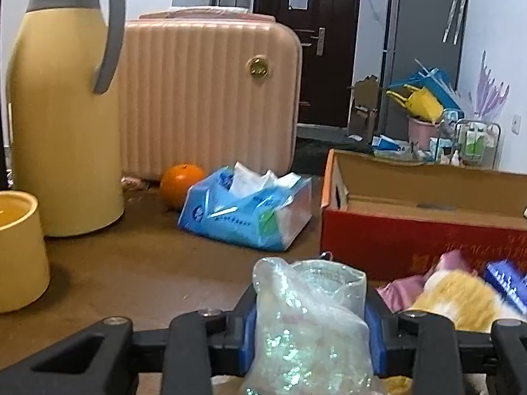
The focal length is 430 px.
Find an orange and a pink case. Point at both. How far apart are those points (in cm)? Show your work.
Orange: pixel (170, 190), depth ~ 51.7 cm
Pink case: pixel (208, 88), depth ~ 54.7 cm
Offset in the image plane ~ 13.9 cm
Depth offset = 54.7 - 51.7 = 3.0 cm
Straight-line distance = sqrt(offset in the image plane**2 + depth offset**2) = sqrt(13.9**2 + 3.0**2) = 14.2 cm
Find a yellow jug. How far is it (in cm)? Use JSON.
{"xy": [61, 96], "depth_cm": 37.7}
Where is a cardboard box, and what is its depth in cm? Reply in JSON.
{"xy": [391, 218], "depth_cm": 38.8}
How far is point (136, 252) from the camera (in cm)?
42.0
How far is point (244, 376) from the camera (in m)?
0.094
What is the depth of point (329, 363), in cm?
9.8
